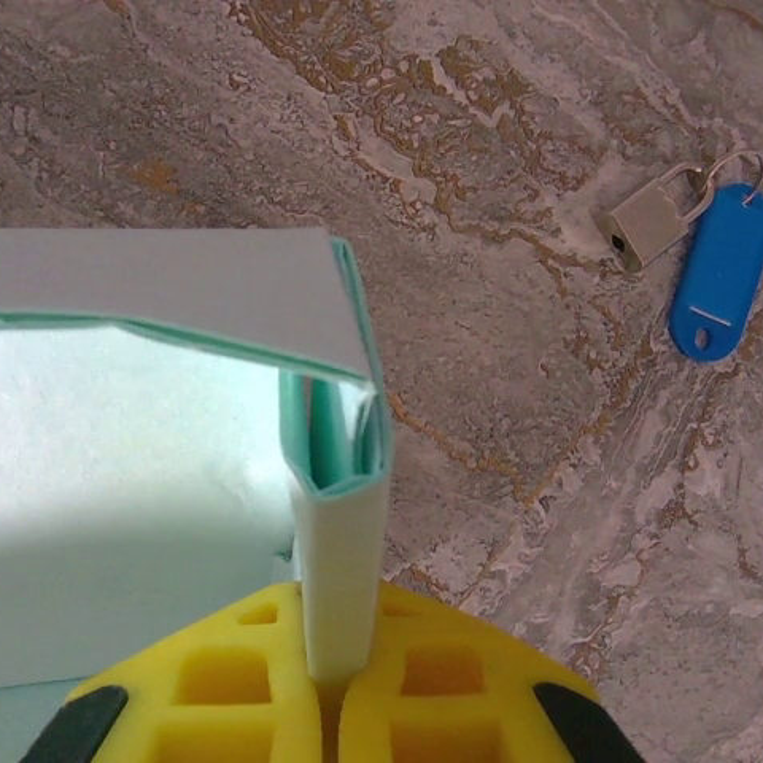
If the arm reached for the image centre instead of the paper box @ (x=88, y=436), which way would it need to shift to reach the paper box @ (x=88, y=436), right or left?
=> Left.
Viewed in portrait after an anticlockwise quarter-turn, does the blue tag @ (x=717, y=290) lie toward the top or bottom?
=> Top.
